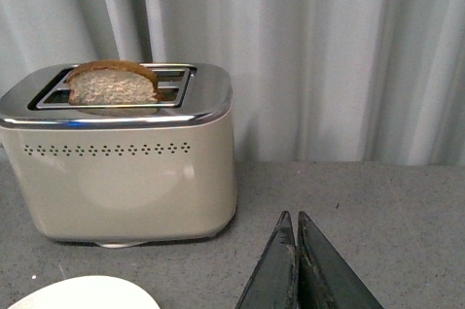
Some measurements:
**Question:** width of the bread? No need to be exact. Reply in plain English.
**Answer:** About 5 cm.

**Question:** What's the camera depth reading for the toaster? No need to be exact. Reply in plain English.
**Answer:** Estimated at 41 cm.

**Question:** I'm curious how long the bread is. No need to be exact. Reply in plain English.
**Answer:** 9 cm end to end.

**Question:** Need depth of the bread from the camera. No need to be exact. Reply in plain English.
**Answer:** I'd say 39 cm.

